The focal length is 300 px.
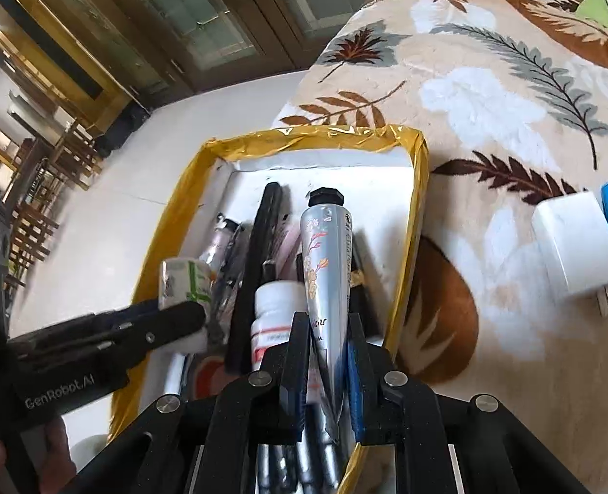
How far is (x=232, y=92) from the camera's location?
145.7cm

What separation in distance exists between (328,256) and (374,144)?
102 millimetres

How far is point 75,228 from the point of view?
193.9 cm

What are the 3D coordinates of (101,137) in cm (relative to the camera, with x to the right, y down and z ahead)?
(-180.0, -96.0, 206.0)

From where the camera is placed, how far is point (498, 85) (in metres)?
0.19

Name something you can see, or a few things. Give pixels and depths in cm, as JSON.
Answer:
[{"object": "white charger", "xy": [575, 245], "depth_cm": 10.7}, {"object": "leaf-patterned blanket", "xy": [497, 95], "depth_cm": 18.4}, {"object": "silver flowered tube", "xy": [328, 264], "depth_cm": 11.7}]

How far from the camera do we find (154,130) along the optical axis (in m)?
1.82

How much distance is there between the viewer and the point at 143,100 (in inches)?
79.34

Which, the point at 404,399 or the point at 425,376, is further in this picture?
the point at 425,376

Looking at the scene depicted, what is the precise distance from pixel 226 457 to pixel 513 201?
7.67 inches

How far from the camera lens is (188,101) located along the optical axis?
173.9 cm

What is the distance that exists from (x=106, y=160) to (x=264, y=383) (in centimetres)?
290.4

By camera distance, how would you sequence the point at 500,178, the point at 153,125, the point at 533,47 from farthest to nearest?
the point at 153,125, the point at 533,47, the point at 500,178

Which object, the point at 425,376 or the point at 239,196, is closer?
the point at 425,376

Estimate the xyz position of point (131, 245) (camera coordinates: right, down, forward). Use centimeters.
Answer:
(-84.3, -1.3, 128.9)

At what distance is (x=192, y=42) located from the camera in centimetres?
127.2

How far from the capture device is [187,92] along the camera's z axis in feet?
5.69

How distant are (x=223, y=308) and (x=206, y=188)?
0.350ft
